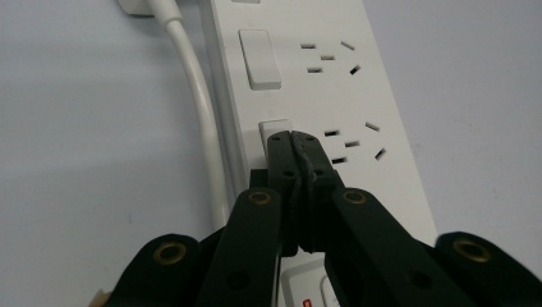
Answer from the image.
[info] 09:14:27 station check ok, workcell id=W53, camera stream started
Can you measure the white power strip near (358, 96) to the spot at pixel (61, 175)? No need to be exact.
132 millimetres.
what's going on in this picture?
a black robot gripper is reaching over a white power strip with switches and sockets, with a white cable beside it on a pale surface.
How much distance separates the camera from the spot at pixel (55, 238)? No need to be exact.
103 millimetres.
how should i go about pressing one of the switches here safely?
press it gently with the closed fingertips and keep them clear of the socket slots.
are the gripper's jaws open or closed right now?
the jaws look closed, with their tips together.
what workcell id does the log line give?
W53
